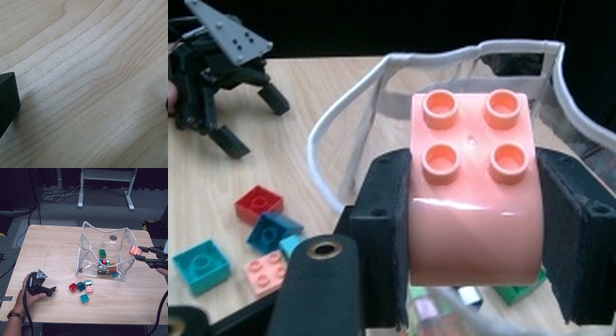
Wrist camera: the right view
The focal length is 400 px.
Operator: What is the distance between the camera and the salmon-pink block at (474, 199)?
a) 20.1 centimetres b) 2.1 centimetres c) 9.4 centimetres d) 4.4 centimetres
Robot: c) 9.4 centimetres
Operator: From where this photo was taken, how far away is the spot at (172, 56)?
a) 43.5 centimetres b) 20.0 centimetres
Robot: a) 43.5 centimetres
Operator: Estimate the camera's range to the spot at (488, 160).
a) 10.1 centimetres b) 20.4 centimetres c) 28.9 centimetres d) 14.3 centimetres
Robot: a) 10.1 centimetres
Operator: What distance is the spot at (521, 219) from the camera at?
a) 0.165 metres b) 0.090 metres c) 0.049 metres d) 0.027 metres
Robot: b) 0.090 metres
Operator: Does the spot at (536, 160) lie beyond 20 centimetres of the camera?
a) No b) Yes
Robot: a) No
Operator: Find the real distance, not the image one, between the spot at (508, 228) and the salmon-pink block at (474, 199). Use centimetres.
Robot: 1.1 centimetres
